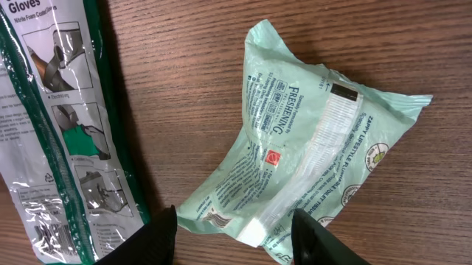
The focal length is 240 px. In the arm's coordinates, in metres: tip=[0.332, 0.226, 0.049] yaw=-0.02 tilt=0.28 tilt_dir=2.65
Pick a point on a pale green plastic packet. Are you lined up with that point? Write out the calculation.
Pale green plastic packet: pixel (325, 125)
Going straight down, the gripper lands at: (243, 195)
Gap right in the image: about 0.032 m
Gap up in the image: about 0.037 m
Image right, in the arm's axes = (cos(yaw), sin(yaw)) = (cos(-0.02), sin(-0.02)) = (1.000, -0.020)
Image up, in the arm's axes = (-sin(yaw), cos(yaw)) = (0.020, 1.000)
Move = gap right * image right + gap up * image up = 0.032 * (1.000, -0.020) + 0.037 * (0.020, 1.000) = (0.033, 0.036) m
New position = tip + move = (0.332, 0.226) + (0.033, 0.036) = (0.365, 0.262) m
Length of the move = sqrt(0.033^2 + 0.036^2) = 0.049 m
Lined up (within 0.02 m)? 0.049 >= 0.02, so no
